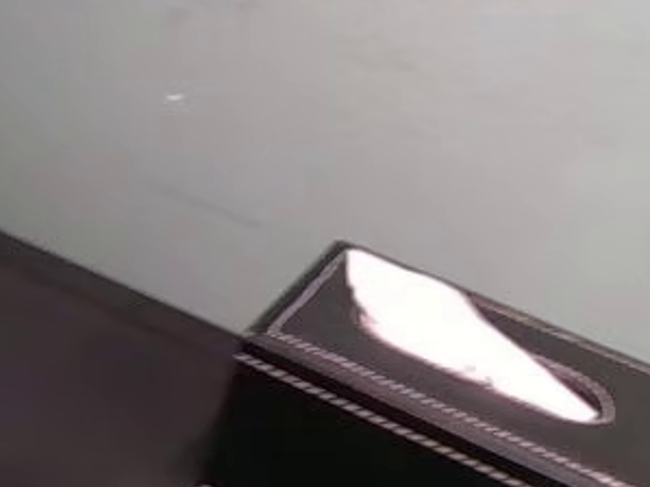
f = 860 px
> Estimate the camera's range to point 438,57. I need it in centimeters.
It's 68.7 centimeters away.
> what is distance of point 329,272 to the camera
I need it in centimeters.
Looks like 41.5 centimeters.
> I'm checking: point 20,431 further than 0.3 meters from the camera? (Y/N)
Y
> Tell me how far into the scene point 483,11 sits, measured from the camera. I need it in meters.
0.667 meters or so.
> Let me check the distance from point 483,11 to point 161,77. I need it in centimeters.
It's about 28.3 centimeters.
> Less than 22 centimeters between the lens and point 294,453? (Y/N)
N
